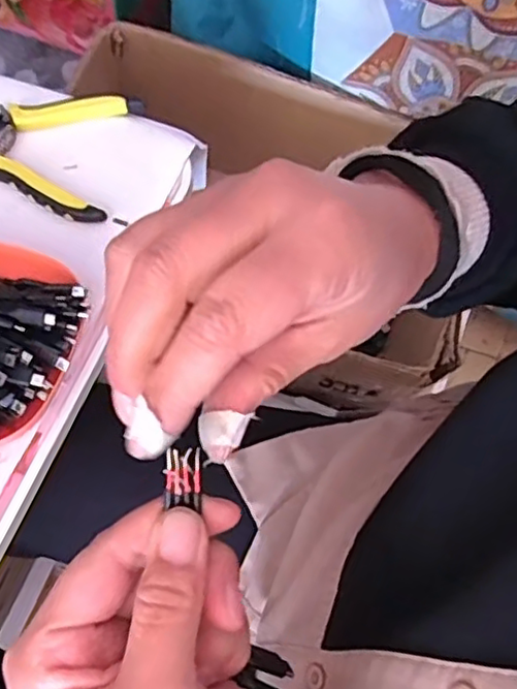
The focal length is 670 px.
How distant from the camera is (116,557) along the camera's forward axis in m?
0.202

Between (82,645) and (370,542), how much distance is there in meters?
0.158

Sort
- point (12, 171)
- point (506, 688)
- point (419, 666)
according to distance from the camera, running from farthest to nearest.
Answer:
point (12, 171)
point (419, 666)
point (506, 688)

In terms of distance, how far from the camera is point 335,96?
2.473 ft

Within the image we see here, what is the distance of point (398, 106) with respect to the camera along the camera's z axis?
751mm

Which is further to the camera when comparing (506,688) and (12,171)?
(12,171)

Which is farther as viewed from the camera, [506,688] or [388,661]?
[388,661]

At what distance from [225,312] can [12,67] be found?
3.057 ft

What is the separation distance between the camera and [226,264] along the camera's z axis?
0.631ft

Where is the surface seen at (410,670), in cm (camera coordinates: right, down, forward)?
(5.6, 12.4, 24.6)

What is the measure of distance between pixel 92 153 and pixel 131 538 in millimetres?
374

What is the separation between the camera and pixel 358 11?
671mm

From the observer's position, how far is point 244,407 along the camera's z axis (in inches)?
8.14

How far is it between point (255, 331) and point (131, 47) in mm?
658

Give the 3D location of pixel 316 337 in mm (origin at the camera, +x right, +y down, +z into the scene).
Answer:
(18, -1, 224)

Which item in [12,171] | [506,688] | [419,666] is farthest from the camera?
[12,171]

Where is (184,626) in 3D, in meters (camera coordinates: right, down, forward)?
(-0.022, 0.082, 0.185)

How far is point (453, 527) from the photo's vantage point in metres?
0.262

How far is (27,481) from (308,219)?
0.276m

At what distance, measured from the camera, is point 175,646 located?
18.1 cm

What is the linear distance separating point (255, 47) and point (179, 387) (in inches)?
26.96

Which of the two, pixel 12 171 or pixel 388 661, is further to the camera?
pixel 12 171

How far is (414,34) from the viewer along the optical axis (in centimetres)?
67.4
